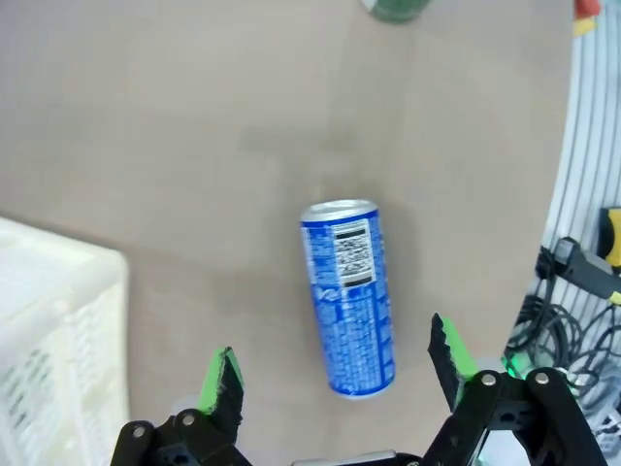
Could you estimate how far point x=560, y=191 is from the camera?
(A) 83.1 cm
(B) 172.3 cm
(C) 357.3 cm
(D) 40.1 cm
D

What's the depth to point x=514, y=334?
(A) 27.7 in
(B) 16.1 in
B

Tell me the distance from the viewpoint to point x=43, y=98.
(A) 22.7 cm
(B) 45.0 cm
A

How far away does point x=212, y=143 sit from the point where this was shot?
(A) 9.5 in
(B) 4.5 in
A

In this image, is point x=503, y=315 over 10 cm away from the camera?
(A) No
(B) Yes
B

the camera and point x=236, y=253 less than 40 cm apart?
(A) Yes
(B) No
A

